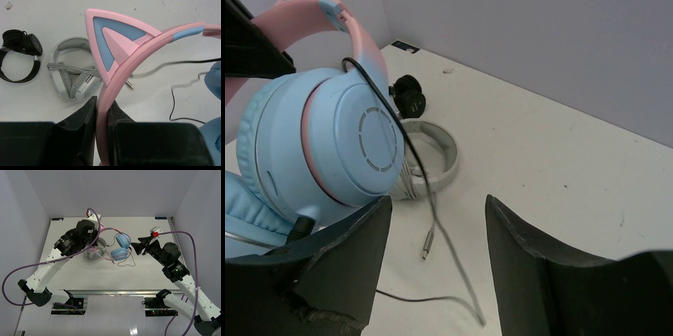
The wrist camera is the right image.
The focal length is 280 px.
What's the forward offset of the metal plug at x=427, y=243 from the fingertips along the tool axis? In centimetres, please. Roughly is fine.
12 cm
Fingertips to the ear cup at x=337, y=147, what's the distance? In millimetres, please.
59 mm
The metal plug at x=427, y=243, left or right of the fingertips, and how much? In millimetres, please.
31 mm left
